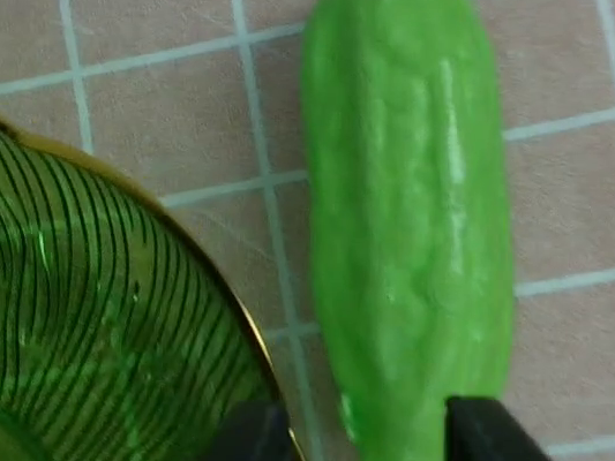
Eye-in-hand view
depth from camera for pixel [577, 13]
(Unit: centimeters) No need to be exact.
27 cm.
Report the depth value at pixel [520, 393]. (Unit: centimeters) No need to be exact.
Roughly 26 cm.
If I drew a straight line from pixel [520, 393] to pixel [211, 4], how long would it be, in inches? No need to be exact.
I get 5 in.
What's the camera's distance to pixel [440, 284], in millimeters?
That's 227 mm.
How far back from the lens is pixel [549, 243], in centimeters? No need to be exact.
It's 27 cm away.
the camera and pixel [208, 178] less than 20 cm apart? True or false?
False.
